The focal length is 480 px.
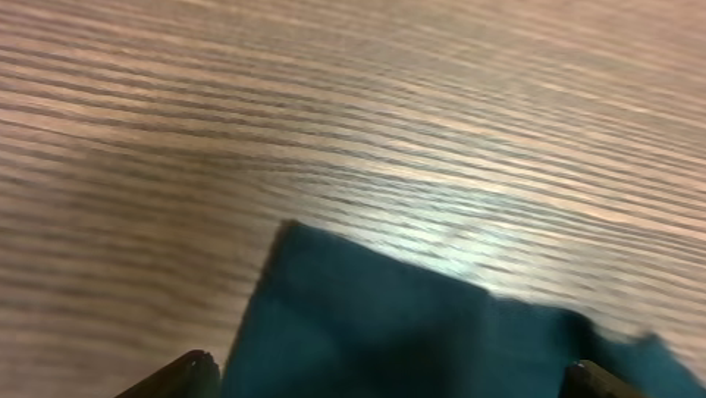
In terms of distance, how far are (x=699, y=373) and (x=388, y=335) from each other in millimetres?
111

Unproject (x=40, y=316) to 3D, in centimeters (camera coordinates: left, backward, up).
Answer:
(8.5, -13.6, -3.2)

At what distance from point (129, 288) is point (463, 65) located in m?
0.124

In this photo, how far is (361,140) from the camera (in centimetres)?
15.2

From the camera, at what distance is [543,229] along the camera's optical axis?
15.4 cm

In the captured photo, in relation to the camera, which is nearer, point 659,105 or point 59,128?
point 59,128

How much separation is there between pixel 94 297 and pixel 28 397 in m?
0.030

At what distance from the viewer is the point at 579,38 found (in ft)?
0.541

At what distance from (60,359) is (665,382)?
18.7 centimetres

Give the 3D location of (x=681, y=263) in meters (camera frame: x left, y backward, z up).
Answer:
(-0.116, -0.158, -0.023)

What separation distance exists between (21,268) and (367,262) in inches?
3.77

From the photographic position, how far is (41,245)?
13.8 cm

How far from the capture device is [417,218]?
150 mm

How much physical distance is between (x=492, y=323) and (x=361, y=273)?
0.147ft

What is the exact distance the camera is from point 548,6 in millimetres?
165

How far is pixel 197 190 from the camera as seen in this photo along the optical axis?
14.5cm

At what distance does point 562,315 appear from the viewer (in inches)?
5.93

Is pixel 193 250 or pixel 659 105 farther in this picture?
pixel 659 105

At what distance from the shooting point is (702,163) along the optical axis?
16.4 cm

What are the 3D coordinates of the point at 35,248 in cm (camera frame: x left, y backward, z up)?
(8.7, -13.8, -1.4)
